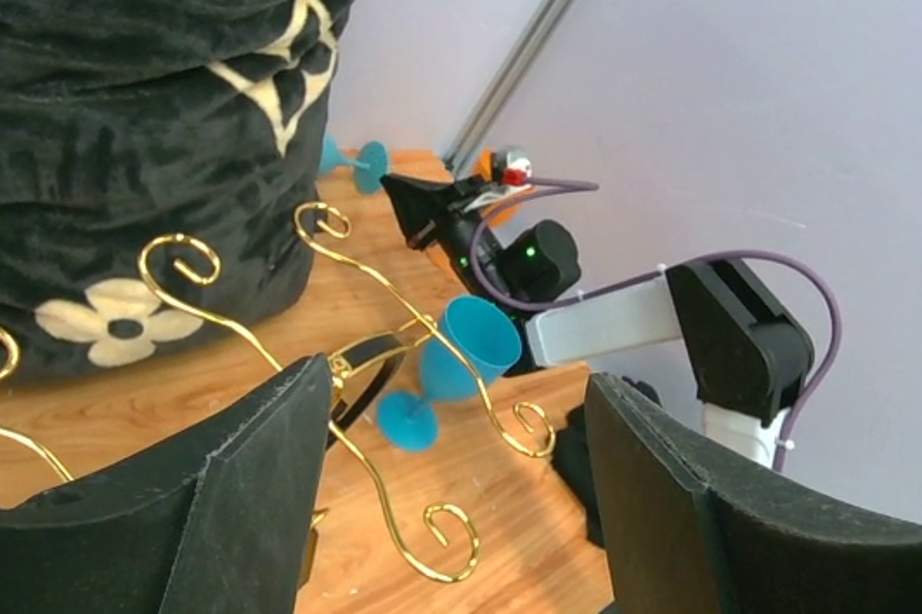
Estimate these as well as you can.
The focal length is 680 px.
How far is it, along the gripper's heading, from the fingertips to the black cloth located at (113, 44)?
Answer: 27.8 centimetres
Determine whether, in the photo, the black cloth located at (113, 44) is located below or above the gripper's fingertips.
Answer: Above
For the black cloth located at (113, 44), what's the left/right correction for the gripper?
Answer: Left: 20.6 centimetres
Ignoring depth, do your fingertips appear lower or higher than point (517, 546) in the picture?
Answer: Higher
